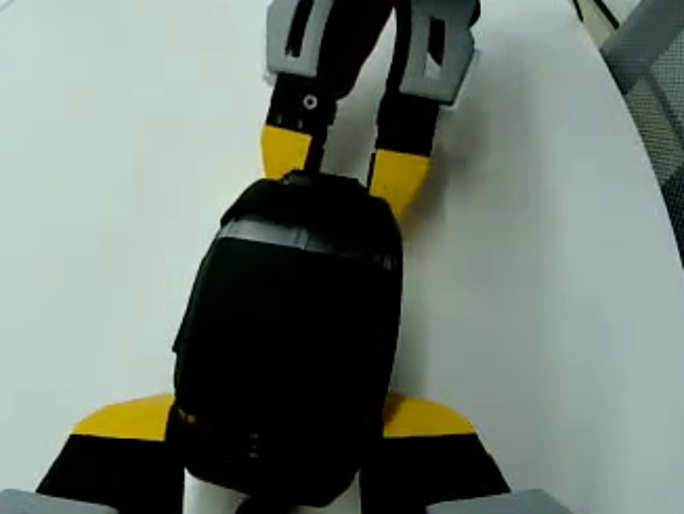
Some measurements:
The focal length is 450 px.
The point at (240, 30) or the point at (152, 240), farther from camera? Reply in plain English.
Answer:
For the point at (240, 30) versus the point at (152, 240), the deeper object is the point at (240, 30).
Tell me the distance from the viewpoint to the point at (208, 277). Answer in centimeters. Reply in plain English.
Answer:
Relative to the camera, the point at (208, 277) sits at a depth of 7.8 centimeters.
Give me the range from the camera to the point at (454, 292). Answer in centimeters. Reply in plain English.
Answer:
The point at (454, 292) is at a depth of 18.1 centimeters.
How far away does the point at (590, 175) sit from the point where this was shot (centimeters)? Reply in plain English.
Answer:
In this image, the depth of the point at (590, 175) is roughly 22.5 centimeters.
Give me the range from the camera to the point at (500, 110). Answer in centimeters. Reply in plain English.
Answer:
The range from the camera to the point at (500, 110) is 24.7 centimeters.
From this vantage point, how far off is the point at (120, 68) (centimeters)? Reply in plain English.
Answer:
The depth of the point at (120, 68) is 24.6 centimeters.
